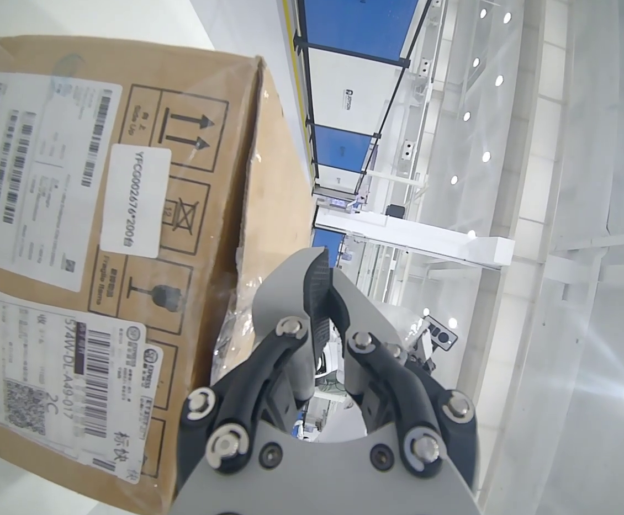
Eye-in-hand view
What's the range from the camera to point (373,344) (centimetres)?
8.5
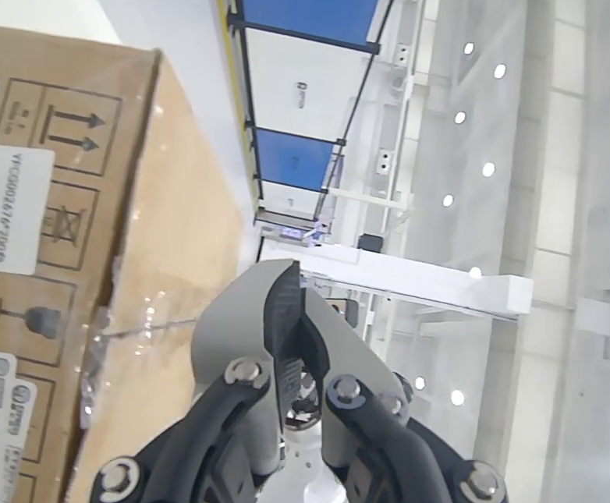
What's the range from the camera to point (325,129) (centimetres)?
384.8
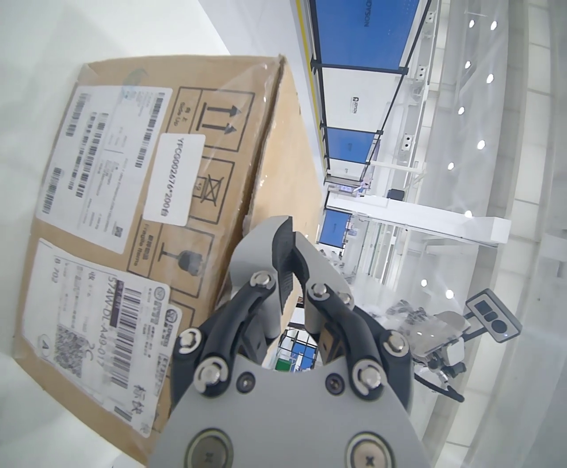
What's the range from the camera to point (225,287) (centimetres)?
10.5
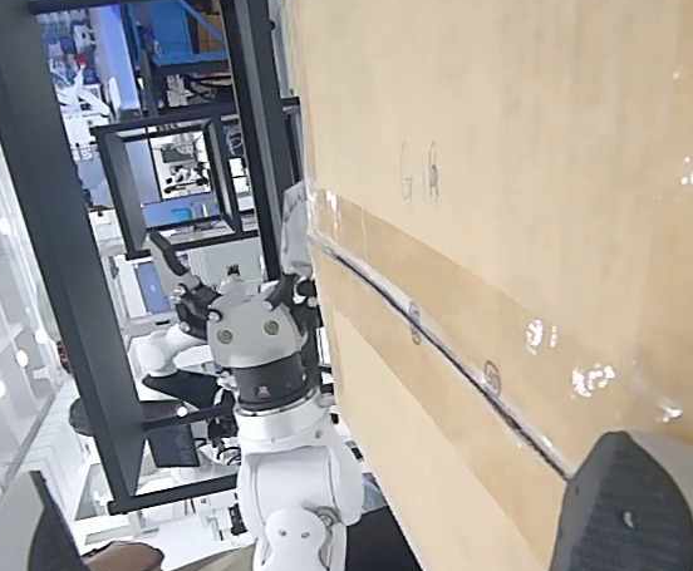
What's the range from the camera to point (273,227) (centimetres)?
115.2
